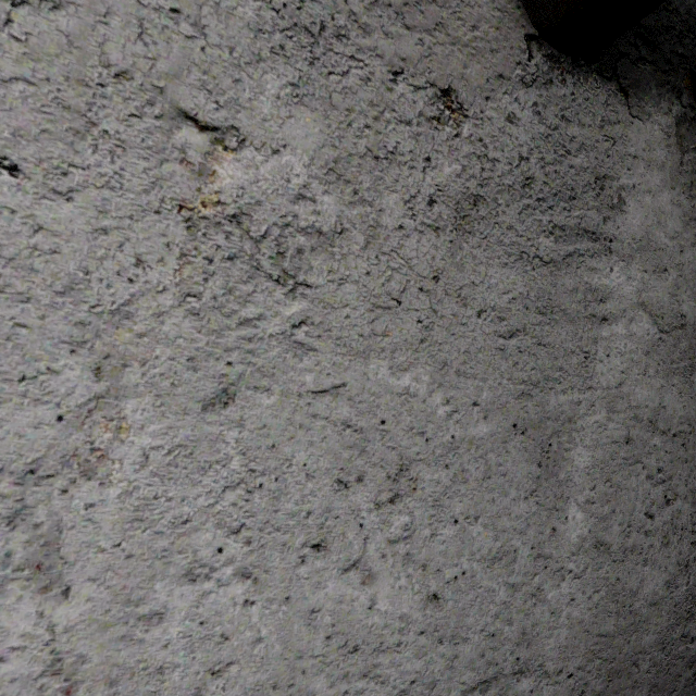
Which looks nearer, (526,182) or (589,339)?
(526,182)

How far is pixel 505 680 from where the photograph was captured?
4.96 ft

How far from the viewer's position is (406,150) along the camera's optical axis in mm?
1290

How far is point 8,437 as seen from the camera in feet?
3.14

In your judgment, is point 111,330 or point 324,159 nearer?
point 111,330

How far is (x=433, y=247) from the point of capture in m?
1.34

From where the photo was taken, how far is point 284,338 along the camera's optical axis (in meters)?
1.18

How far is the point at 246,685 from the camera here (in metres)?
1.18

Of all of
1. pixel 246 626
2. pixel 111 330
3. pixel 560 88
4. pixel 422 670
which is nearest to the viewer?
pixel 111 330

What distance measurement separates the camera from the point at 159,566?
1.08m

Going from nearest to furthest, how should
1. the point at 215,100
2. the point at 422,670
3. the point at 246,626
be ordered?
the point at 215,100
the point at 246,626
the point at 422,670

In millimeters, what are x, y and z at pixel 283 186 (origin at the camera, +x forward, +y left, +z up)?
(1160, 216, 538)

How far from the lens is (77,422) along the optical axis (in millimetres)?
1006

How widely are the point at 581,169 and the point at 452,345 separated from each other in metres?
1.02

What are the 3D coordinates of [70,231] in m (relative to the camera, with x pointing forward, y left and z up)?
(0.99, 0.79, 0.33)

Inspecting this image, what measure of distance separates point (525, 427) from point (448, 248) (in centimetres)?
84

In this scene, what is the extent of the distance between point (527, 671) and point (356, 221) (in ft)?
6.78

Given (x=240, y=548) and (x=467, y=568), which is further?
(x=467, y=568)

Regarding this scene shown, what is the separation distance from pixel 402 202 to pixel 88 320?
3.60 ft

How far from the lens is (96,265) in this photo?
39.6 inches

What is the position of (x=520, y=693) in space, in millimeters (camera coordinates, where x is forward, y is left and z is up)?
(1540, -763, -1528)

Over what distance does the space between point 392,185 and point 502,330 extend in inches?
28.8

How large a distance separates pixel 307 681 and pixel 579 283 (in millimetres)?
1924
